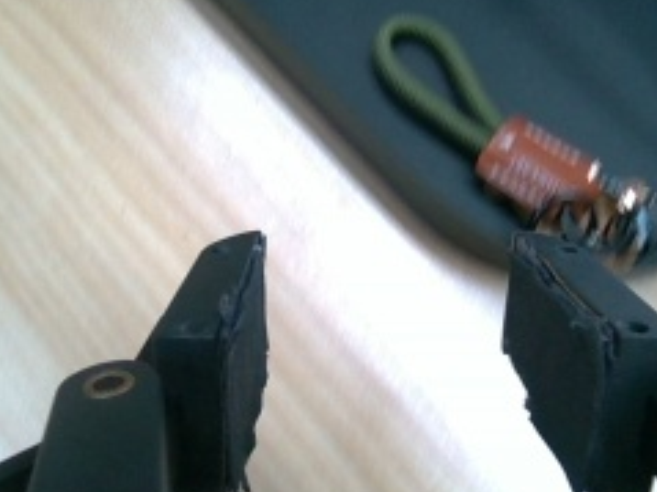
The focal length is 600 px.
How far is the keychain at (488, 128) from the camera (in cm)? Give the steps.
Physical span: about 12.4 cm
Endpoints: (375, 41), (647, 251)
Span in the image = sqrt((647 - 375)^2 + (251 - 41)^2) = 344 px
Depth = focal length * physical span / span in the image = 600 * 12.4 / 344 = 21.6 cm
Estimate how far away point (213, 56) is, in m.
0.236
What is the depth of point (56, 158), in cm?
22.5
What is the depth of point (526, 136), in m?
0.206
